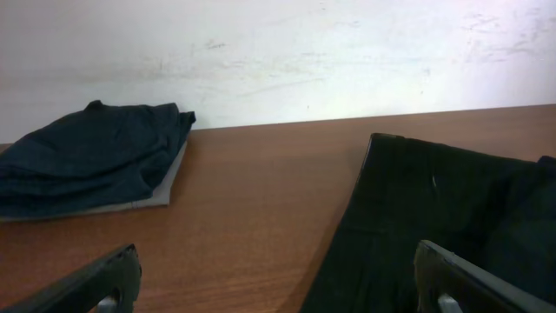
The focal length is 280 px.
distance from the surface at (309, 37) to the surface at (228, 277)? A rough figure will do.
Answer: About 46 cm apart.
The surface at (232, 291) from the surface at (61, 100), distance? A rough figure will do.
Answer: My estimate is 53 cm.
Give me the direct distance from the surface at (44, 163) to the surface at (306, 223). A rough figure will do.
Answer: Around 37 cm, point to point.
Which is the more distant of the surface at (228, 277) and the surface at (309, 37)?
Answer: The surface at (309, 37) is farther.
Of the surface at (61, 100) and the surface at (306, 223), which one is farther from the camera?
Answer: The surface at (61, 100) is the more distant one.
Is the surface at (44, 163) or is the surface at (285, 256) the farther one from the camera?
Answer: My answer is the surface at (44, 163).
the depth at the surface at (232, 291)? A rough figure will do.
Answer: 28 cm.
